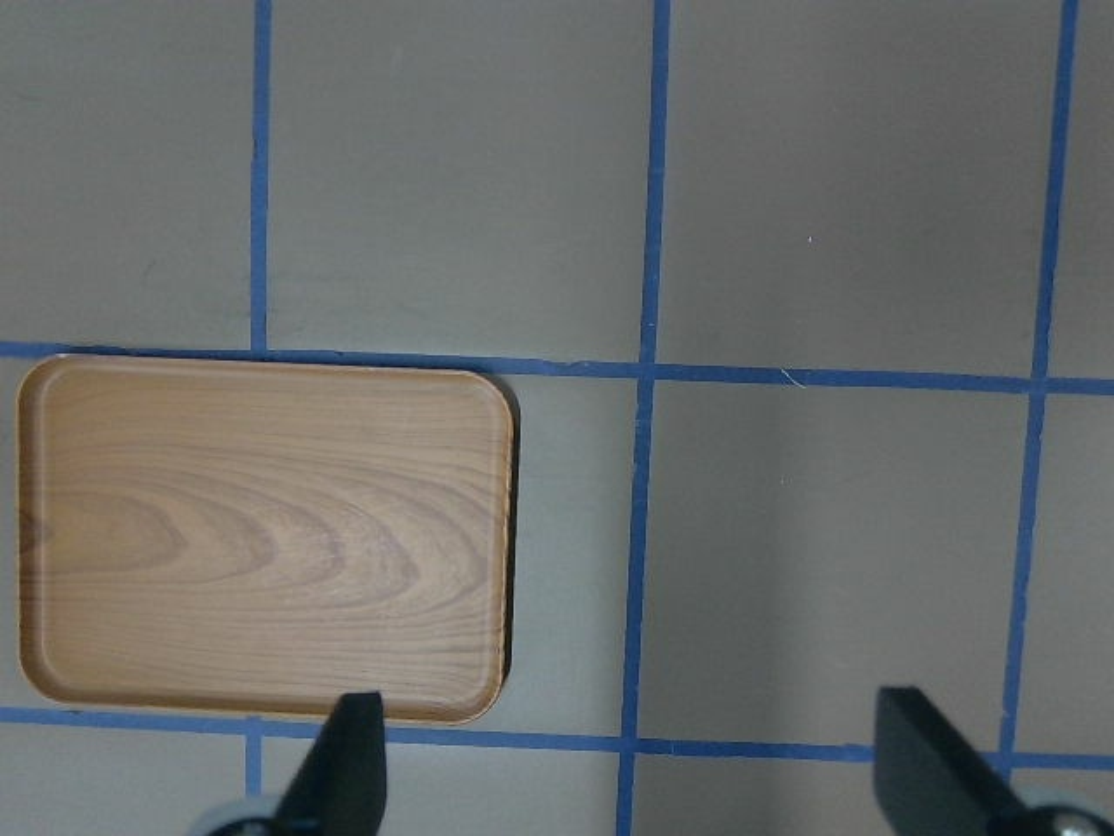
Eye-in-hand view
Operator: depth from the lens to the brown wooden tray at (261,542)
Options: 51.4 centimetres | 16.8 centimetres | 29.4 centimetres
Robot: 51.4 centimetres
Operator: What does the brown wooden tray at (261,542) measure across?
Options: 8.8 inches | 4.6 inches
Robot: 8.8 inches
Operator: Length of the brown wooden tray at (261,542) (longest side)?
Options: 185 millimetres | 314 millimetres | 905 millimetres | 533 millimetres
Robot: 314 millimetres
